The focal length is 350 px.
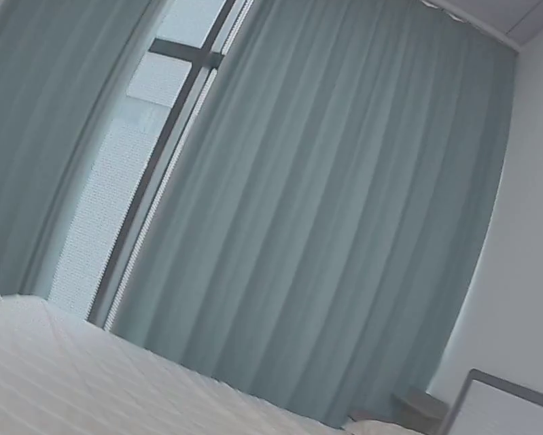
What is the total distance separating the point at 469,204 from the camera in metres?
1.902

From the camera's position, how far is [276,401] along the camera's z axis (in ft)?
5.202

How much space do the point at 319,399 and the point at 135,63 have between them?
2.083 m

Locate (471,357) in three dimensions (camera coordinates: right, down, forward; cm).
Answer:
(97.7, 60.5, 150.4)

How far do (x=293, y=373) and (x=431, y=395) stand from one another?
2.488 ft

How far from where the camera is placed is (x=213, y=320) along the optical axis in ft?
5.380

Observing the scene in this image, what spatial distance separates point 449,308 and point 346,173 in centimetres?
89.3

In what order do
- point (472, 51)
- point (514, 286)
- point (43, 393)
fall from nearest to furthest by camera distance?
point (43, 393) → point (514, 286) → point (472, 51)

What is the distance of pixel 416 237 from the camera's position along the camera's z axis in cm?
183.0

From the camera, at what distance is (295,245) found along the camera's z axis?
5.734ft

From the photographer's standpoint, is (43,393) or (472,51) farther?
(472,51)

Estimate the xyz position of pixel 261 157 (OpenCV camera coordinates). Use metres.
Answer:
(-0.045, -0.306, 1.823)

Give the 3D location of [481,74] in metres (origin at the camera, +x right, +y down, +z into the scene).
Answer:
(1.313, -0.928, 2.082)

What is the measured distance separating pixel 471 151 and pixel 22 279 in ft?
8.471

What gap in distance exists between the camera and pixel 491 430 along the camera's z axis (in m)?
1.106

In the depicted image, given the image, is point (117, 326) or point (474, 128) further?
point (474, 128)

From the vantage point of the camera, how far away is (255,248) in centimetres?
172.8

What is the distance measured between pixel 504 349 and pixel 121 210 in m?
1.957

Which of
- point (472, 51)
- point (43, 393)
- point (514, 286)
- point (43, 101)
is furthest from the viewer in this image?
point (472, 51)

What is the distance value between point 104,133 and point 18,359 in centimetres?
140.0

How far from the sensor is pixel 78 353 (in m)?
0.935

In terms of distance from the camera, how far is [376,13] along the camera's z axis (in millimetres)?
2086

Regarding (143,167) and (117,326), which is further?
(143,167)
